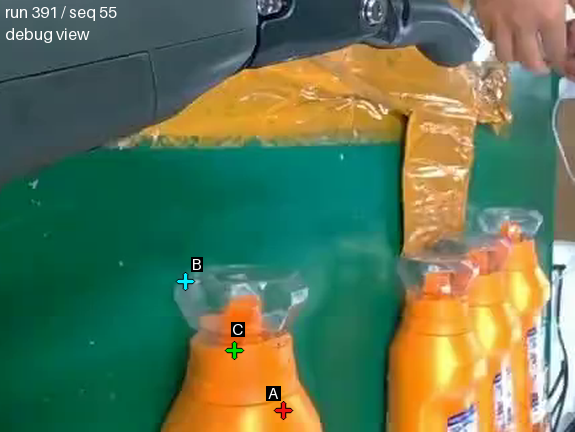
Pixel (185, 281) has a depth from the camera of 308 mm.
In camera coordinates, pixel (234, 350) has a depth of 289 mm.
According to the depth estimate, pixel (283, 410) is 296 mm from the camera.
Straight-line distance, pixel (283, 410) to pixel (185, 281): 84 mm.
